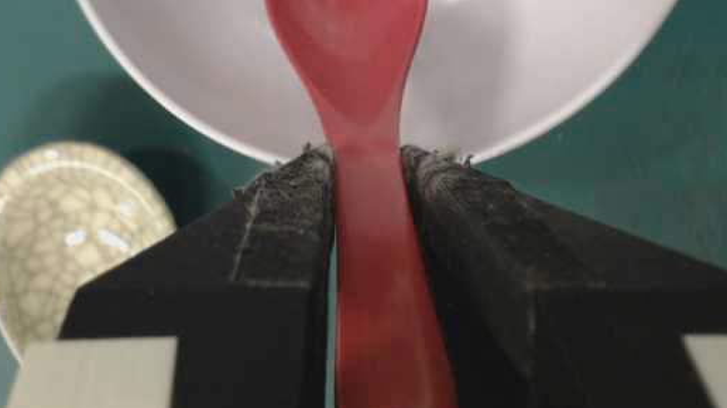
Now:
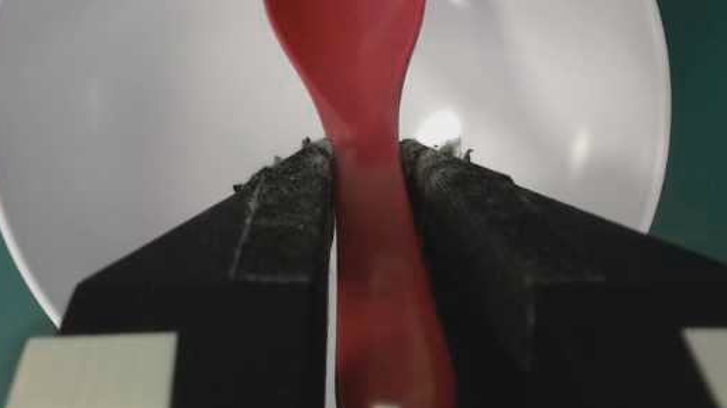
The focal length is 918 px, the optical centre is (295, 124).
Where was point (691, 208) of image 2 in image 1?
[712, 8]
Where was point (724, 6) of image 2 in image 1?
out of view
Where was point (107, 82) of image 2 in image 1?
out of view
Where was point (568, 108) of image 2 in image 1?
out of view
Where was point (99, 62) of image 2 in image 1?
out of view
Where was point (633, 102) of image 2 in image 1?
out of view
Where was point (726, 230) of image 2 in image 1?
out of view
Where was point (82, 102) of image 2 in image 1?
out of view
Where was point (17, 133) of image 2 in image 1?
out of view
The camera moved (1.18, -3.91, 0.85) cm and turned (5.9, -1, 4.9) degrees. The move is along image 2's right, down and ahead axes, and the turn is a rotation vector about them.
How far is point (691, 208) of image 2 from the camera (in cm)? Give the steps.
Match in image 1: (712, 8)
Lens distortion: small
Corrected for the turn = (712, 8) rotated by (-5.9, 1, -4.9) degrees = (720, 67)
Disparity in y = 67 − 208 = -141 px
Pixels from centre = 67 − 124 = -57 px
Depth = (focal length × move down − pixels from centre × move ahead) / disparity = (918 × (-3.91) − (-57) × 0.85) / (-141) = (-3589.38 − (-48.45)) / (-141) = -3540.93 / (-141) = 25.1 cm
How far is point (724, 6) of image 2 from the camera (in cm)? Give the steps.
Match in image 1: out of view, so can't triangulate
Estimated depth ≈ 24.4 cm
